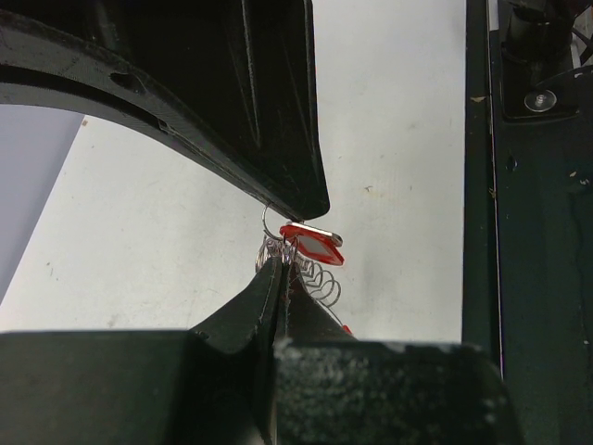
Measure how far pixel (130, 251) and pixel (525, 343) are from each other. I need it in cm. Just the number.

50.5

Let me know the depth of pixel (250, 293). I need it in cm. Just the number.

10.5

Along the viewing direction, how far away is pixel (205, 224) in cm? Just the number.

50.7

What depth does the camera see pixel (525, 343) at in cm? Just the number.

32.4

